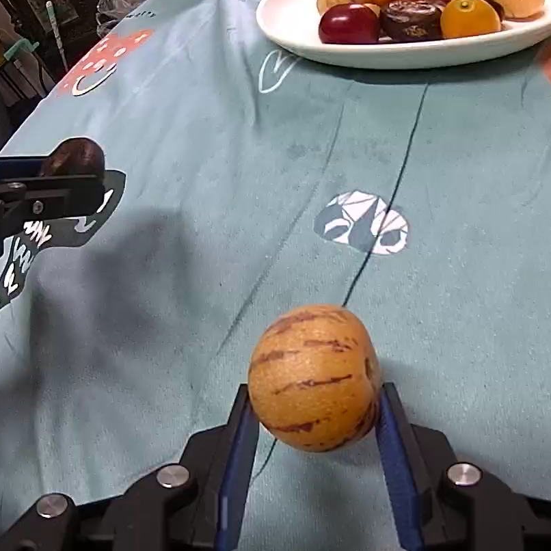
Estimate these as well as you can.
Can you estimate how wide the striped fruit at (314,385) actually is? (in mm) It's about 34 mm across.
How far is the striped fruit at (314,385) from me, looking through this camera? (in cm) The camera is 9.6 cm from the striped fruit at (314,385).
